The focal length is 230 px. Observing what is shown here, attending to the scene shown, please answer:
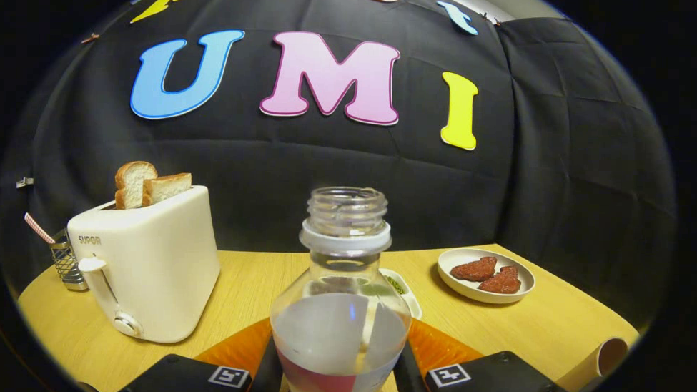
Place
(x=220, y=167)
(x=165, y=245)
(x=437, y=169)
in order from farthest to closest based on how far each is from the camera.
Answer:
(x=437, y=169), (x=220, y=167), (x=165, y=245)

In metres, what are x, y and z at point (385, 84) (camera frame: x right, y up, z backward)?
(0.099, 0.342, -0.550)

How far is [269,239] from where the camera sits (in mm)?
510

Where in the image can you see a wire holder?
(66, 262)

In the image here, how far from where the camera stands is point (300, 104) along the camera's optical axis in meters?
0.491

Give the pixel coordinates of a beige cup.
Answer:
[597,367]

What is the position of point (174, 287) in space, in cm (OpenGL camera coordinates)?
(-16.3, -9.2, -15.7)

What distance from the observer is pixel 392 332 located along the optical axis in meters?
0.078

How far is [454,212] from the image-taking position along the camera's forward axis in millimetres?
690

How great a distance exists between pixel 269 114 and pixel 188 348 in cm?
50.5

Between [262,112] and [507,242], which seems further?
[507,242]

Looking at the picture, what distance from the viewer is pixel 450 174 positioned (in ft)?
2.161

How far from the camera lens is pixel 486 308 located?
26.5 centimetres

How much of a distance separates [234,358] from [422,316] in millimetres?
260

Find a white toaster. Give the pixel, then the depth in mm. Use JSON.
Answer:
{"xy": [153, 271], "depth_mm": 133}

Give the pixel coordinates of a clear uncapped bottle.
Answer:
(339,325)

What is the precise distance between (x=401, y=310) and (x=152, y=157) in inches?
23.07

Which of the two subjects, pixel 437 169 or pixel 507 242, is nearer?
pixel 437 169

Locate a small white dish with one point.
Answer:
(407, 294)

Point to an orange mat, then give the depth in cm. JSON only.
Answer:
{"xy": [443, 348], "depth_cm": 8.1}

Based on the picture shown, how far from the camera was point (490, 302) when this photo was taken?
0.903 ft

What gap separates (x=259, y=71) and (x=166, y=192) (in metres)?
0.410

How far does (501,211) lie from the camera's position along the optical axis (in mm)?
807
